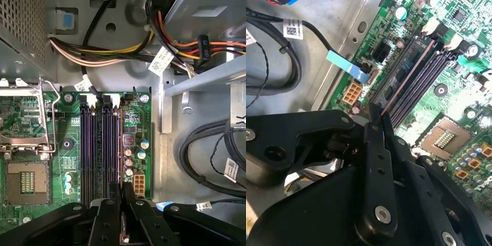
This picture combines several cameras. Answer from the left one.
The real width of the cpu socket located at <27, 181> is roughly 4.1 cm.
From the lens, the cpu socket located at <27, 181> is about 19.0 cm away.
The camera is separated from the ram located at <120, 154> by 18.5 cm.
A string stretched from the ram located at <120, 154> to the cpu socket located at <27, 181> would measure 9.2 cm.
